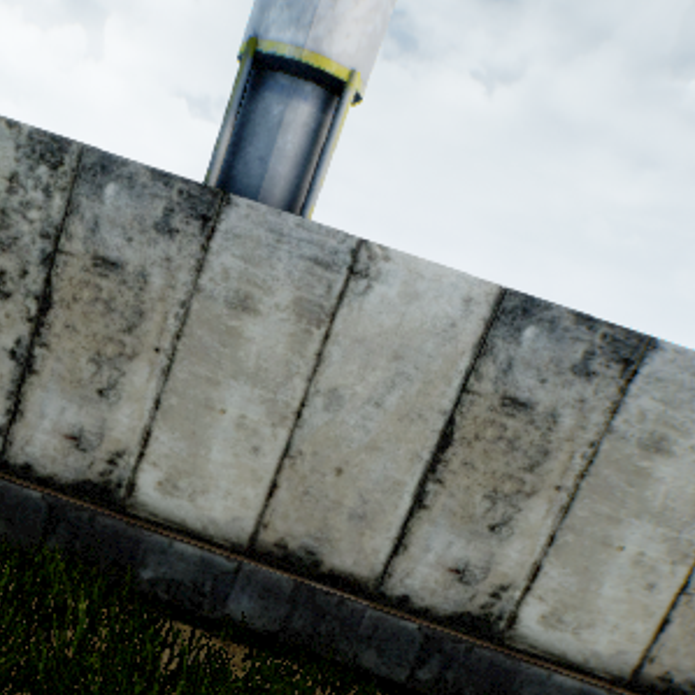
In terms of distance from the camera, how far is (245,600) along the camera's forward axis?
260 inches

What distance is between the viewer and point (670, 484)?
694 cm

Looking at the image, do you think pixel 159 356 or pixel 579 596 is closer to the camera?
pixel 159 356

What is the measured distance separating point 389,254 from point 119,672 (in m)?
3.97

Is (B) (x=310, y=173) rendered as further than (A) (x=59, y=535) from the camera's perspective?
Yes

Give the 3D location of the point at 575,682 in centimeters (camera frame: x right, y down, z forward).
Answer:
(207, 309, 697)

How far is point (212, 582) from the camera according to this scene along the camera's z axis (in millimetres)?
6571

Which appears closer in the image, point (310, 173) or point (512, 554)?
point (512, 554)

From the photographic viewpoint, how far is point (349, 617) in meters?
6.72

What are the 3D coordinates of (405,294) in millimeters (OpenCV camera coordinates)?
(437, -404, 6597)

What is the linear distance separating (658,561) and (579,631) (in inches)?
35.6

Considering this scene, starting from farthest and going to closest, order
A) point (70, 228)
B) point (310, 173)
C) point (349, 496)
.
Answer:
point (310, 173) > point (349, 496) > point (70, 228)

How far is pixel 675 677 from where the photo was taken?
23.3ft

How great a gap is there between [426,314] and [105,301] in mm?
2730

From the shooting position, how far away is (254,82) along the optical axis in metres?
24.2

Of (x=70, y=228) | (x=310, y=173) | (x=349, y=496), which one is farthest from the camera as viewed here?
(x=310, y=173)

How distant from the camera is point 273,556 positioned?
6647mm

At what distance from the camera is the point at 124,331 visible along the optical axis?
20.9ft

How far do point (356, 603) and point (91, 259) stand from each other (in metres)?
3.89

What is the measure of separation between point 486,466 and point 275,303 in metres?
2.32

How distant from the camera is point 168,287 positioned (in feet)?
21.0

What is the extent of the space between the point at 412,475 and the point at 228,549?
1779mm

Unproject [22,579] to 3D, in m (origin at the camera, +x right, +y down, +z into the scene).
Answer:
(-2.60, 1.85, 5.42)
